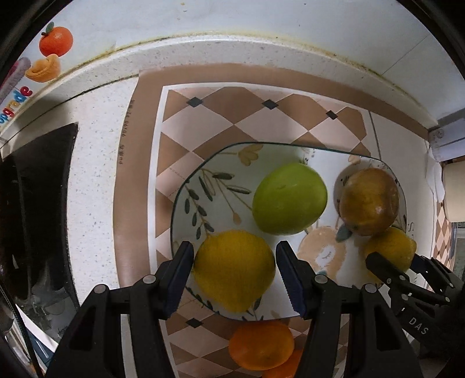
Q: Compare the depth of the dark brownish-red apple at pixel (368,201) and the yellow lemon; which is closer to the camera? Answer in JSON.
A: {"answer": "yellow lemon"}
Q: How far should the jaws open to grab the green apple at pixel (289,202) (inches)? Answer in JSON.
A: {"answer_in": 2.3}
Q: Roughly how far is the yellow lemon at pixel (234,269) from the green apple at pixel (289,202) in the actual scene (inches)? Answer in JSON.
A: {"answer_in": 2.2}
